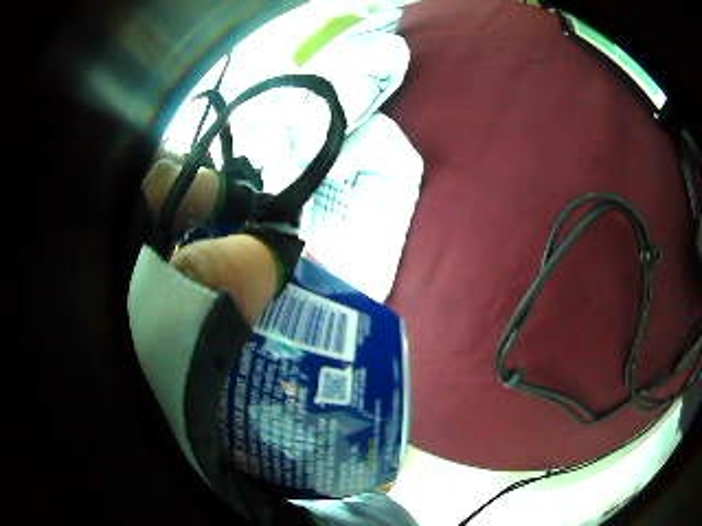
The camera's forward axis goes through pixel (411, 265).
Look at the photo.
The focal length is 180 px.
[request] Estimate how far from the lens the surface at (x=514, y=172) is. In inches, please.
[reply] About 3.2 in
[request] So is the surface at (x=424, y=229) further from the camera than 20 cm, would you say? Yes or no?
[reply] No
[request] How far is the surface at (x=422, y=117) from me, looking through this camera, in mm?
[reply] About 104 mm
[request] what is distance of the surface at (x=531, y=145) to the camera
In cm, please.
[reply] About 7.2 cm
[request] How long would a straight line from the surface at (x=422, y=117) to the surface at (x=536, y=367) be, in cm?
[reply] About 19.8 cm
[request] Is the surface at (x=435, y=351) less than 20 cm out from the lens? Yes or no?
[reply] Yes
